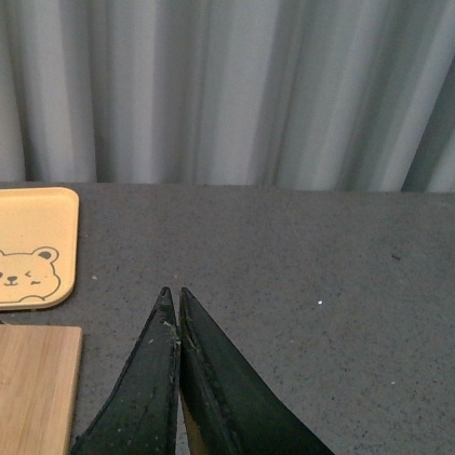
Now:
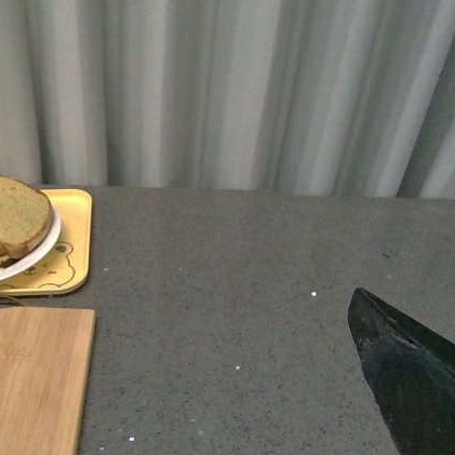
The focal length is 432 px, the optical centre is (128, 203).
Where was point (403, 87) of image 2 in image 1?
[413, 74]
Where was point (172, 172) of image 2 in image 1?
[165, 167]
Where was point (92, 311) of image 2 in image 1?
[79, 329]
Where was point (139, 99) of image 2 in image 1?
[129, 90]
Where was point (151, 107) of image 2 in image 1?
[142, 98]
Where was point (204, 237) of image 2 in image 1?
[201, 239]
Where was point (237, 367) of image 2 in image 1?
hidden
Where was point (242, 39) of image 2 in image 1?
[240, 23]
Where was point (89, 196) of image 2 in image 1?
[75, 194]
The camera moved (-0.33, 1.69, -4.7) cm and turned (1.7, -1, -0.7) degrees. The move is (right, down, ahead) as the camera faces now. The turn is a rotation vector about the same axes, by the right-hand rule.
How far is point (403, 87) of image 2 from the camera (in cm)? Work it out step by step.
Same point in image 1: (413, 74)
Lens distortion: too large to triangulate
Depth by eye ≈ 61.3 cm
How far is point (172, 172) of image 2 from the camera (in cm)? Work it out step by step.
Same point in image 1: (165, 167)
Lens distortion: small
Corrected for the turn = (165, 167) rotated by (-1.7, 1, 0.7) degrees = (173, 180)
Parallax in y = 180 − 172 = 8 px, too small to triangulate
Depth by eye ≈ 72.5 cm
